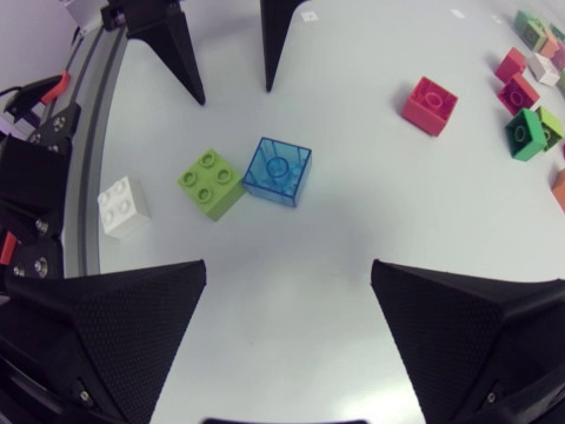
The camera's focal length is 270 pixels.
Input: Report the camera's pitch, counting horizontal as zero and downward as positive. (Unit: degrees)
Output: Roughly 73°.
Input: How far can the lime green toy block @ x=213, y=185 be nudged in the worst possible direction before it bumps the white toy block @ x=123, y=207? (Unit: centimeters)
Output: Roughly 3 cm.
